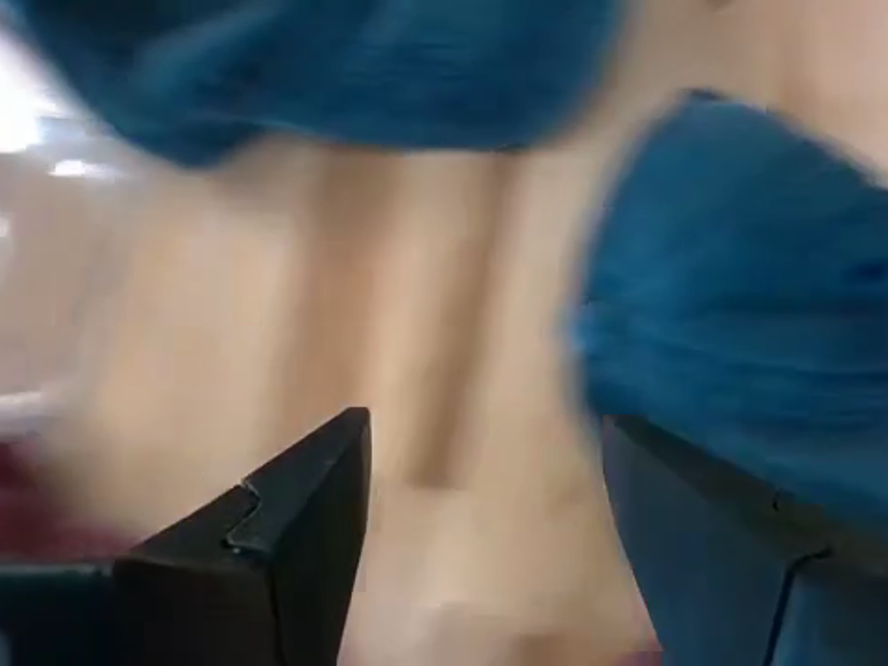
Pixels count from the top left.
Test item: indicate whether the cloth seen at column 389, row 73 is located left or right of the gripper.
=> I'd say left.
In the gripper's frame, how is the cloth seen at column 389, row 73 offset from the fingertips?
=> Move the gripper 3.1 cm left, 7.2 cm up and 14.5 cm forward.
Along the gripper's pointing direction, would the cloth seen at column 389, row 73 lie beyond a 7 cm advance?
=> Yes.
